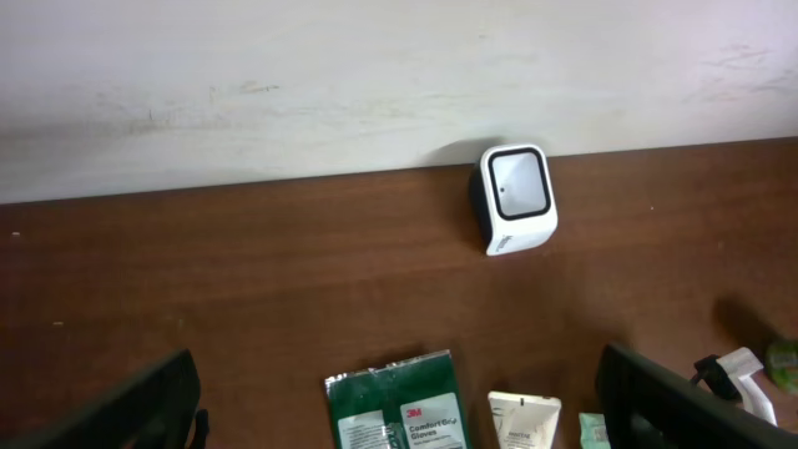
(1) How far do I shift left or right to line up with the green container located at (394, 403), in m?
Solution: Left by 0.008 metres.
(2) What is the projected distance from the fingertips to the green container located at (394, 403) along the approach direction, in m?
Solution: About 0.237 metres.
(3) What vertical offset, in the gripper frame, lies between the green container located at (394, 403) and the gripper's approach axis, in m?
Solution: Down by 0.292 metres.
